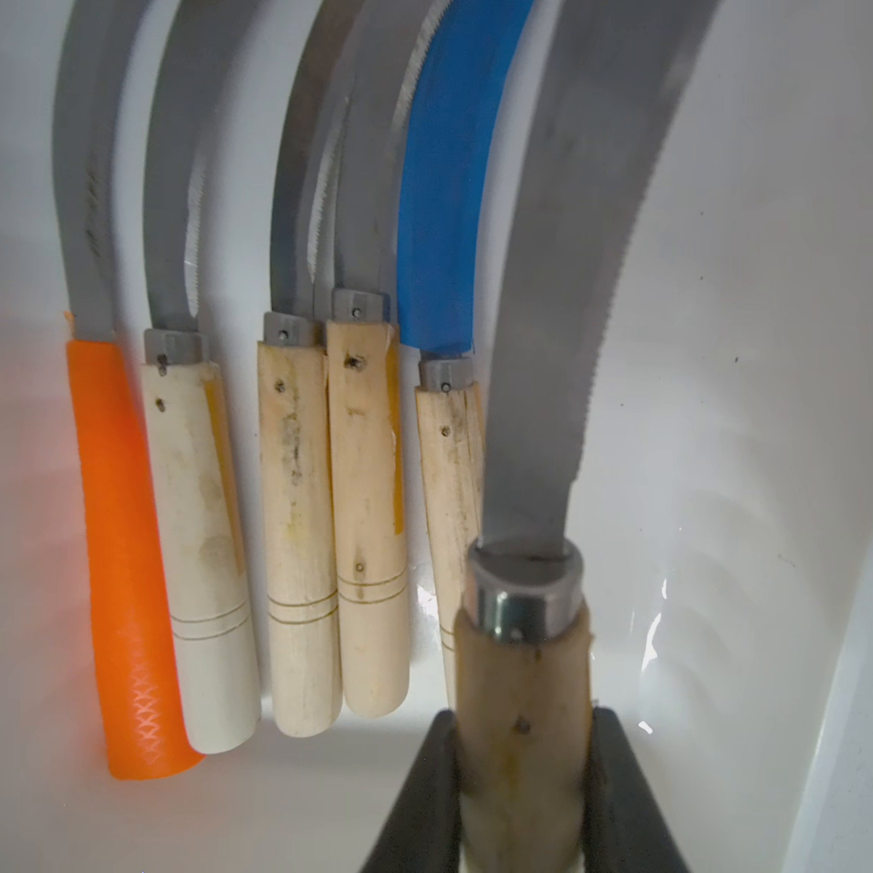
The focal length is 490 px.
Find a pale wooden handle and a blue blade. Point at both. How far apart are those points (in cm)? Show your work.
Pale wooden handle: pixel (183, 401), depth ≈ 15.5 cm
Blue blade: pixel (455, 98), depth ≈ 14.2 cm
Difference in the image plane ≈ 12.0 cm
Depth difference = 15.5 - 14.2 = 1.3 cm
Straight-line distance = √(difference in the image plane² + depth difference²) = √(12.0² + 1.3²) = 12.1 cm
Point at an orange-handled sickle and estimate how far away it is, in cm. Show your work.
Pixel: (135, 665)
Edge pixels: (79, 340), (158, 777)
Size in the image = √((158 - 79)² + (777 - 340)²) = 444 px
True size ≈ 14.8 cm
Depth = focal length × true size / size in the image = 490 × 14.8 / 444 = 16.3 cm
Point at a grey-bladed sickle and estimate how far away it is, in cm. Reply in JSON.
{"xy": [101, 34], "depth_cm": 13.8}
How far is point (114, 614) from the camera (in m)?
0.17
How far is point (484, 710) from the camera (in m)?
0.07
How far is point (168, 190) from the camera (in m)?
0.15
